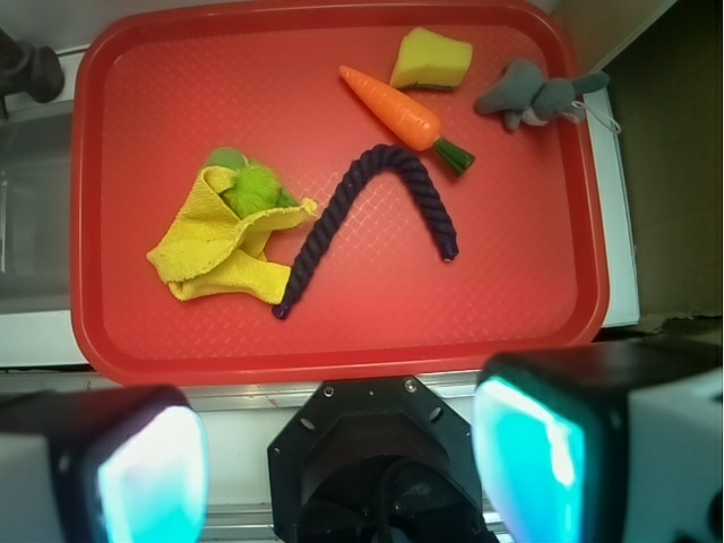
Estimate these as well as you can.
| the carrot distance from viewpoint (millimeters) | 273 |
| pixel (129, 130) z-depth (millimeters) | 292 |
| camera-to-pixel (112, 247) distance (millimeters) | 287 |
